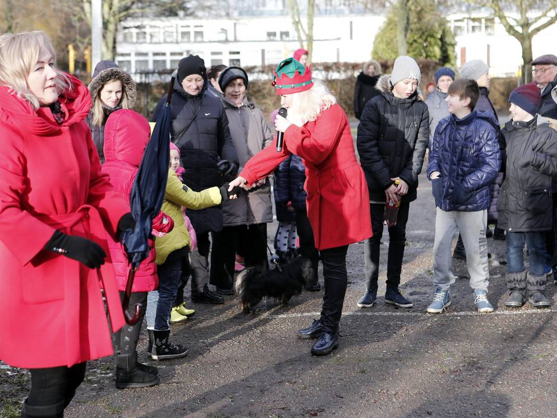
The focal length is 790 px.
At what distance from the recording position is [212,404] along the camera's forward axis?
189 inches

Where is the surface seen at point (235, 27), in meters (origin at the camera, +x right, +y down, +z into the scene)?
(-3.40, -14.26, 62.01)

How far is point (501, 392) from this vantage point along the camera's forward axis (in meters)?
4.86

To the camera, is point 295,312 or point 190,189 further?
point 295,312

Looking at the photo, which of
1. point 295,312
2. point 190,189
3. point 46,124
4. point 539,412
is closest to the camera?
point 46,124

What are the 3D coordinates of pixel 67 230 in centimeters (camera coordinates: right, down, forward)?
(-92, 9, 343)

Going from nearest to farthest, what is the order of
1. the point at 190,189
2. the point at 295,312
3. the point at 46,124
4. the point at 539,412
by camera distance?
1. the point at 46,124
2. the point at 539,412
3. the point at 190,189
4. the point at 295,312

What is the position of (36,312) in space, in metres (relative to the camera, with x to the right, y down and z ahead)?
(-1.04, 0.44, 3.37)

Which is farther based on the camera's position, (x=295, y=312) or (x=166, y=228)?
(x=295, y=312)

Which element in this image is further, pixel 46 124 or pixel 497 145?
pixel 497 145

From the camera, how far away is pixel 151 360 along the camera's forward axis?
5732mm

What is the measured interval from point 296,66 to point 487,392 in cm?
252

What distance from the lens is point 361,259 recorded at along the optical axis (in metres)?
9.14

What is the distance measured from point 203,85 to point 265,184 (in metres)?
1.15

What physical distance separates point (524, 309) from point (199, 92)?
3.46m

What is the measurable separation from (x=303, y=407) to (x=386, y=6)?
3850cm

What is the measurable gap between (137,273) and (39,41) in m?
2.06

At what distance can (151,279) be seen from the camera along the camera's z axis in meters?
5.14

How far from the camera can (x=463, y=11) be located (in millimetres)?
34905

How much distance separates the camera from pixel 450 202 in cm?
672

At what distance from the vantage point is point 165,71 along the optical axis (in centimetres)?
3290

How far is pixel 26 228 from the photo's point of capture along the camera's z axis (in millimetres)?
3194

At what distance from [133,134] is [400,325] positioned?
110 inches
